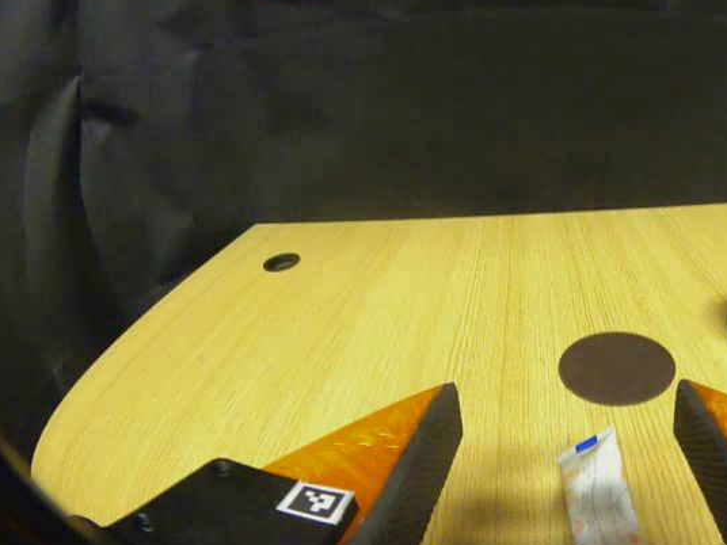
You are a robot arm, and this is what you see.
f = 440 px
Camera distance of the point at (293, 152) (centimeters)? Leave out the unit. 61.0
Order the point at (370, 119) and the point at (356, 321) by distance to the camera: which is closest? point at (356, 321)
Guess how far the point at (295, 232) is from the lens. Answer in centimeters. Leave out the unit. 63.9
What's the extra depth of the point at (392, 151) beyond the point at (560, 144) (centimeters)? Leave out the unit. 7.8
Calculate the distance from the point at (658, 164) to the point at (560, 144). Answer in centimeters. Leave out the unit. 14.4
